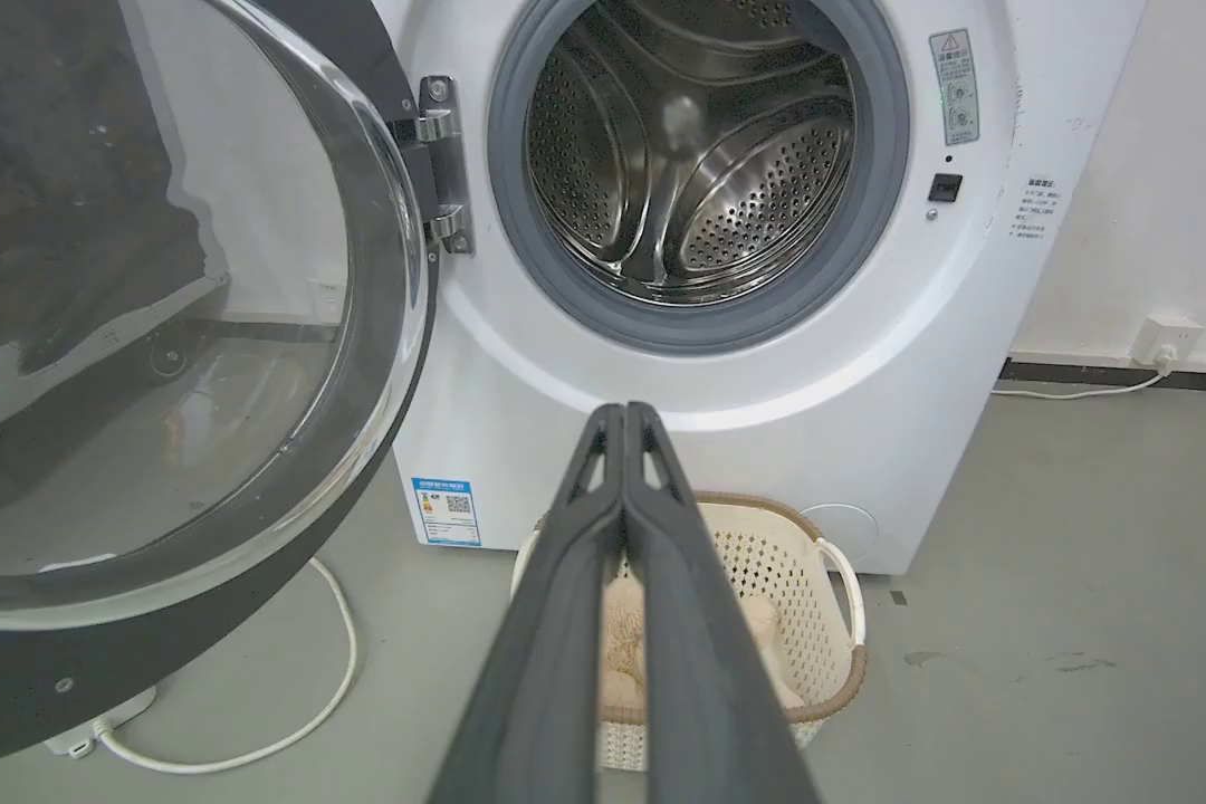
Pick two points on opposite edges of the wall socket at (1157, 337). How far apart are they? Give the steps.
Physical span ≈ 10.6 cm
Edges: (1140, 329), (1189, 354)
Apparent span = √((1189 − 1140)² + (354 − 329)²) = 55 px
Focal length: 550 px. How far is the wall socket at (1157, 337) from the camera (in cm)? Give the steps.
Distance from the camera = focal length × physical span ÷ apparent span = 550 × 10.6 ÷ 55 = 106.0 cm
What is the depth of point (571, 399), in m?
0.561
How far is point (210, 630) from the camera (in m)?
0.334
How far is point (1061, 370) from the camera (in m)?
1.101
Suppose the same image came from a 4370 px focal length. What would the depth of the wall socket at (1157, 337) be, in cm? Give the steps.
Distance from the camera = focal length × physical span ÷ apparent span = 4370 × 10.6 ÷ 55 = 842.2 cm
